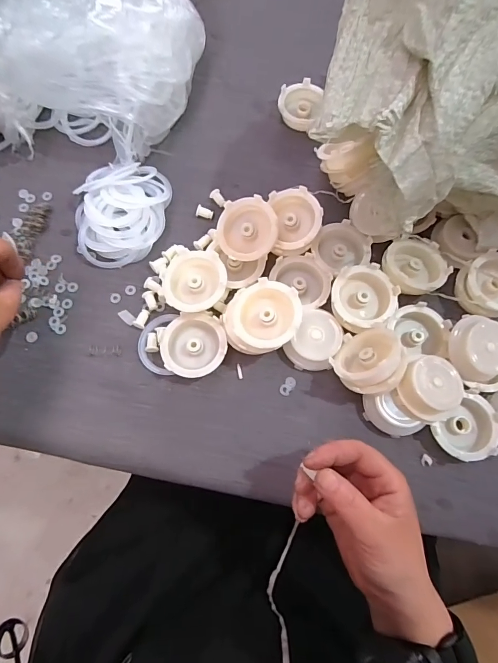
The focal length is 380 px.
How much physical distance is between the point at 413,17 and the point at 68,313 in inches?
12.73

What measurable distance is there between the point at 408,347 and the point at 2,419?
1.141 ft

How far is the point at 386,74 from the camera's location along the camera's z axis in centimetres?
21.8

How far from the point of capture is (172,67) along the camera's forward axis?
35.8 cm

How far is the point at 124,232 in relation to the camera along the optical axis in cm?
34.1

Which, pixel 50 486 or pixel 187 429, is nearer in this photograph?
pixel 187 429

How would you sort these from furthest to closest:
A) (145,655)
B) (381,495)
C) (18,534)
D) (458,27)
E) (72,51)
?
(18,534) → (72,51) → (145,655) → (381,495) → (458,27)

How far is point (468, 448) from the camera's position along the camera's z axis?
311 millimetres

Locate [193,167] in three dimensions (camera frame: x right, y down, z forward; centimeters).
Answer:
(-5.7, -16.9, 38.8)

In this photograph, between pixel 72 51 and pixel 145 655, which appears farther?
pixel 72 51

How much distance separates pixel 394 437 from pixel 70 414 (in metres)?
0.266

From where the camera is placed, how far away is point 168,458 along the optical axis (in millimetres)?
299

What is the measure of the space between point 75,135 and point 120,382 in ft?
0.876

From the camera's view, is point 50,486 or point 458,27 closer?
point 458,27

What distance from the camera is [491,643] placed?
2.299ft

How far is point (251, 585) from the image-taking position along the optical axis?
369 mm

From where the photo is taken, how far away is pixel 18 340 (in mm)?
329

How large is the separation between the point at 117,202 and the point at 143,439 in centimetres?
21.1

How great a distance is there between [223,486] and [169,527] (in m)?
0.127

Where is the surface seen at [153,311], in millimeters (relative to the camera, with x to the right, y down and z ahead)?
(-86, -18, 338)

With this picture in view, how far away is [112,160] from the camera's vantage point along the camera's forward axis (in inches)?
15.31

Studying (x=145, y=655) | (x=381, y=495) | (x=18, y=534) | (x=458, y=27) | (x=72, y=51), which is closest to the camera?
(x=458, y=27)

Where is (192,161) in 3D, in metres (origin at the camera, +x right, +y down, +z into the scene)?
(-0.058, -0.176, 0.390)
